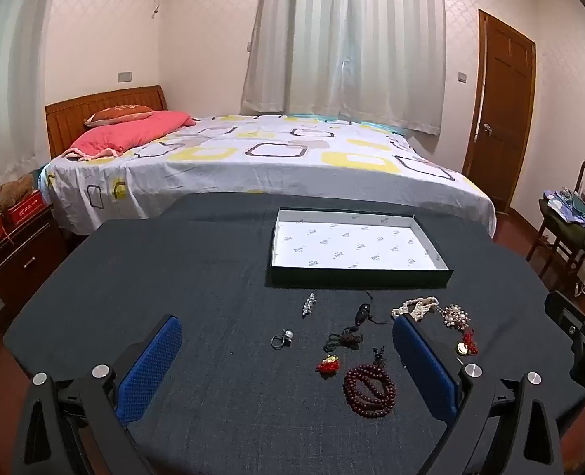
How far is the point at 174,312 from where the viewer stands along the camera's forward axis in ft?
1.100

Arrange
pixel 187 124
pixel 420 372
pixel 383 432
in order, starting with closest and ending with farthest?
1. pixel 420 372
2. pixel 383 432
3. pixel 187 124

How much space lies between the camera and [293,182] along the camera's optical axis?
0.744m

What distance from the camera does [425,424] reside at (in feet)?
0.660

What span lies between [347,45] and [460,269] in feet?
6.232

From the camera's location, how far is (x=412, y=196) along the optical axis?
713 millimetres

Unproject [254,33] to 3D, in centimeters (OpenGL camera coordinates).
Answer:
(-29.4, 166.1, -155.3)

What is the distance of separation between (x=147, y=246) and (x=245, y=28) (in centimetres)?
208.1

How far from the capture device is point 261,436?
0.200 meters

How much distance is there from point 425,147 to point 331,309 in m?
2.121

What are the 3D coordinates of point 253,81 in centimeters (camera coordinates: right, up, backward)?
(-31.3, 127.2, -177.4)

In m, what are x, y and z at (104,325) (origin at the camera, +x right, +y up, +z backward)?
(-0.285, -0.131, -0.291)

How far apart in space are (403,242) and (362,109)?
165.4cm

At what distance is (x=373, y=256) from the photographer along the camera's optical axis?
1.552 feet

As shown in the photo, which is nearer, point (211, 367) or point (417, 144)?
point (211, 367)

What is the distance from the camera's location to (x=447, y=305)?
363 millimetres

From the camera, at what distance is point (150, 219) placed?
0.567m

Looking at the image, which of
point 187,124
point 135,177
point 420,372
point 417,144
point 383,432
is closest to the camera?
point 420,372

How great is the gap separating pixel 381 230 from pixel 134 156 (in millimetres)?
993

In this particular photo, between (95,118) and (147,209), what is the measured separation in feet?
3.094

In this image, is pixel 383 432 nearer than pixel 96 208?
Yes

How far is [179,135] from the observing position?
1284 millimetres

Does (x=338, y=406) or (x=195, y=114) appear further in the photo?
(x=195, y=114)
